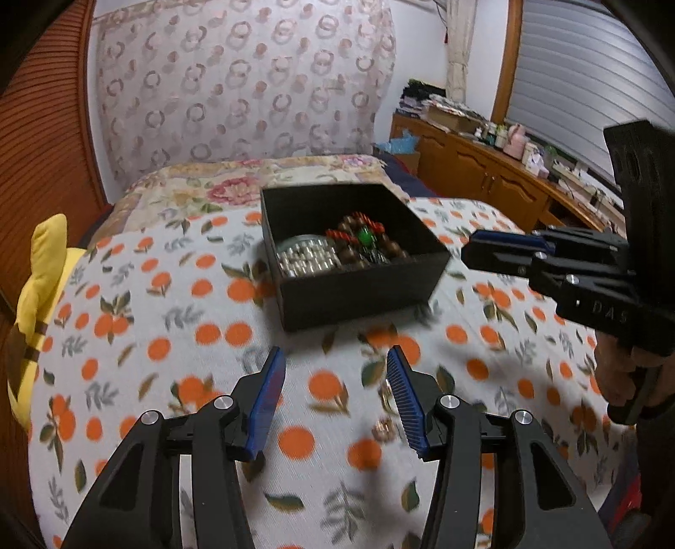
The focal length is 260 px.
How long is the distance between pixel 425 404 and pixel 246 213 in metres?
0.291

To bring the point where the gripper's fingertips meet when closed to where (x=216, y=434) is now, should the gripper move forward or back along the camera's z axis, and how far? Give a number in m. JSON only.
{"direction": "back", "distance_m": 0.071}

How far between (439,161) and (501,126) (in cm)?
58.7

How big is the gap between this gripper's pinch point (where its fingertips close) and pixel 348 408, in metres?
0.046

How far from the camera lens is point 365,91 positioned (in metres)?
1.647

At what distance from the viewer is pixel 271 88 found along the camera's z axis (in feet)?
4.744

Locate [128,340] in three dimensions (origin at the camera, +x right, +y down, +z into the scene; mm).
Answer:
(-169, 43, 157)

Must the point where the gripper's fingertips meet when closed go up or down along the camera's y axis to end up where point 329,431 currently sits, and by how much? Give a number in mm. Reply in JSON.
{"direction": "down", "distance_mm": 51}

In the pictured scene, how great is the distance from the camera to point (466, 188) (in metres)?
1.448

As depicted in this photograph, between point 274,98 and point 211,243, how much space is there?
187.6cm

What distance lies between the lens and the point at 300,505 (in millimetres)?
104

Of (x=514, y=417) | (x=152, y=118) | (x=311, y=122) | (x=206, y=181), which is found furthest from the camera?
(x=311, y=122)

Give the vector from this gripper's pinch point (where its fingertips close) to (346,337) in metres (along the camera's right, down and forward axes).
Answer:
(0.007, 0.002, 0.059)

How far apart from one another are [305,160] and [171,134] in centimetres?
115.0

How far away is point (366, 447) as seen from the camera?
0.436 ft

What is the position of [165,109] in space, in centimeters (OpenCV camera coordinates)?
(-122.7, -127.2, 121.4)

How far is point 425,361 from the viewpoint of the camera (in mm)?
180

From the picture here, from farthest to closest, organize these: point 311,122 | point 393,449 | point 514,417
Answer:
point 311,122
point 393,449
point 514,417

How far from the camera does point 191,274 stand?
21.6 centimetres

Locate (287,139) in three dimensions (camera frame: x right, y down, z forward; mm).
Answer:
(-387, -1165, 1789)

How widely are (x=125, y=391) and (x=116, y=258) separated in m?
0.177

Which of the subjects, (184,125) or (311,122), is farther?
(311,122)

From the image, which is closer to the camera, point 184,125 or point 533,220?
point 533,220

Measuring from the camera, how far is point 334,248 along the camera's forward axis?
0.755 feet

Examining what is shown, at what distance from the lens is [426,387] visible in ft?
0.285

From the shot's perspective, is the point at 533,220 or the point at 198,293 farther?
the point at 533,220

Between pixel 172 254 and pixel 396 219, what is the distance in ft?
0.769
